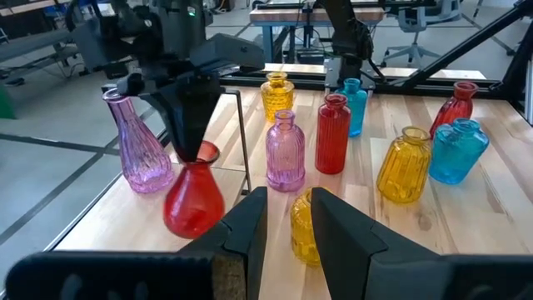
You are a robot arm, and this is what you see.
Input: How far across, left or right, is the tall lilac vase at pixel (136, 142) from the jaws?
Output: 18.6 cm to the left
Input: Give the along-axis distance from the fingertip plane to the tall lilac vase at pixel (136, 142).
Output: 24.4 cm
